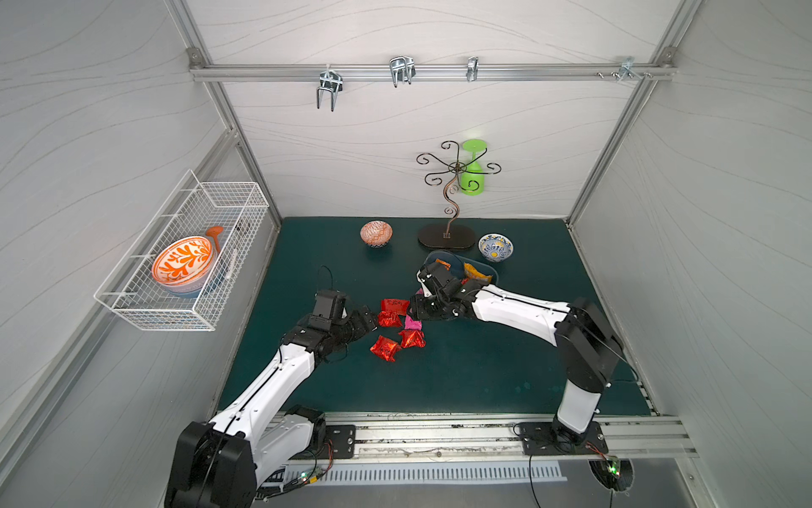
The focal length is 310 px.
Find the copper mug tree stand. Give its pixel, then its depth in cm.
(446, 236), 117.1 cm
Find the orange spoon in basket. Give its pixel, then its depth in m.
(215, 230), 0.760 m
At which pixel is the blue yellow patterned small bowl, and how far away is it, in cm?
(498, 247), 113.5 cm
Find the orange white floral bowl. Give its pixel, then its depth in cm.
(183, 266), 65.3 cm
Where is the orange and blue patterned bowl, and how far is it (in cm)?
(376, 233), 117.7 cm
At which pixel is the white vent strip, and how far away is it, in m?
(328, 473), 0.715 m
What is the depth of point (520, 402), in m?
0.833
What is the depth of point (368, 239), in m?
1.168
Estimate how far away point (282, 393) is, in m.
0.506
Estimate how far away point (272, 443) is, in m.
0.530
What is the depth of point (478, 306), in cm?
62.0
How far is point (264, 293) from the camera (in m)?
1.037
